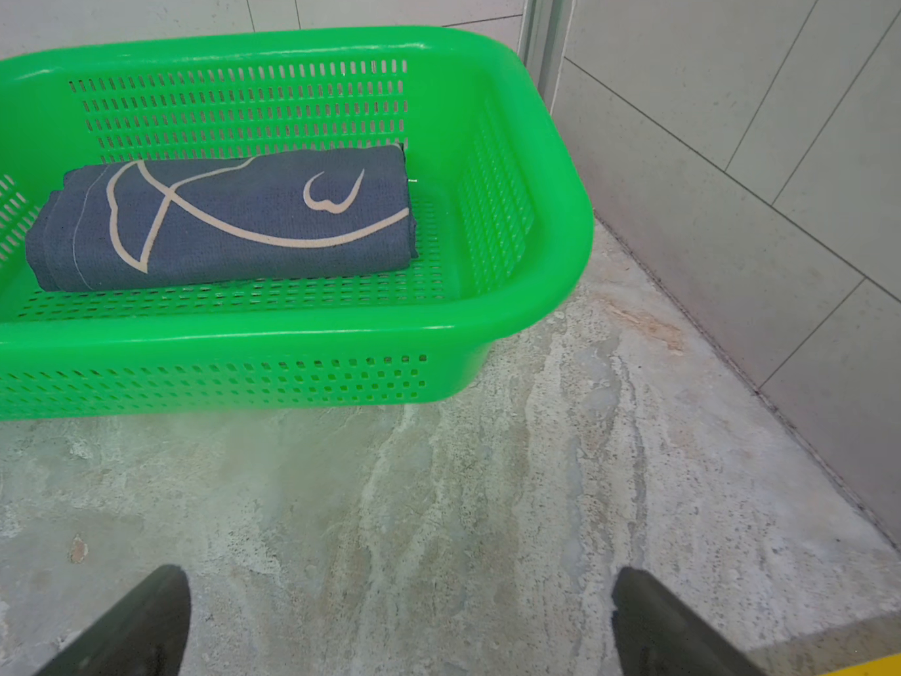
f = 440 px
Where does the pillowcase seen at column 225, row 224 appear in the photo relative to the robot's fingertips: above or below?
Above
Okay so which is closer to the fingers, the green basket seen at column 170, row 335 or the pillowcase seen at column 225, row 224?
The green basket
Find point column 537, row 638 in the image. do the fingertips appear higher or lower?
Higher
